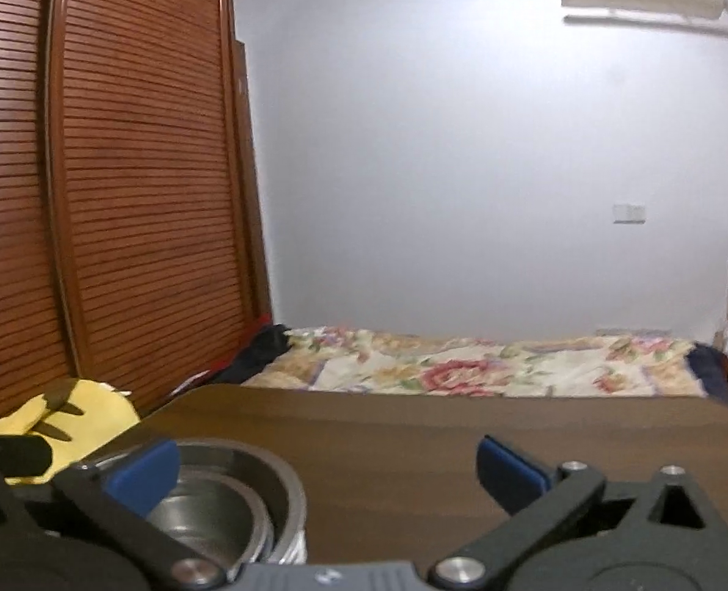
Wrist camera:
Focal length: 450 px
[request] I'm wondering how far the point at column 220, row 64 is from the point at column 357, row 333. Measure in centimeters. Round it. Write numbers in words.
[reply] One hundred three centimetres.
[request] How far does the point at column 377, row 383 lie from the point of view of this shot (centimeters)? Round it. Write numbers in words.
[reply] One hundred twenty-one centimetres.
[request] Estimate the real-world distance between the point at column 134, row 231 and the point at column 7, row 397. Measure in centimeters. Round it. Write numbers in words.
[reply] Fifty centimetres.
[request] please estimate depth for the point at column 134, row 231
Measure in centimeters. Round it. Write numbers in words.
[reply] Ninety-nine centimetres.
